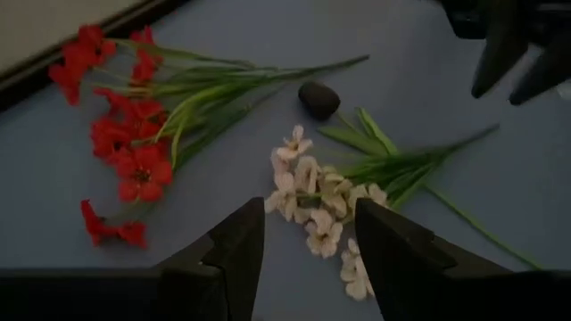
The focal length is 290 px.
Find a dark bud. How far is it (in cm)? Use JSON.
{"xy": [318, 98], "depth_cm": 30.8}
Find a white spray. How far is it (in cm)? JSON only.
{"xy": [322, 207], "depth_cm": 24.7}
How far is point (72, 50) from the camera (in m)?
0.250
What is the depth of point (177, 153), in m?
0.257
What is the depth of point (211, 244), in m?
0.069
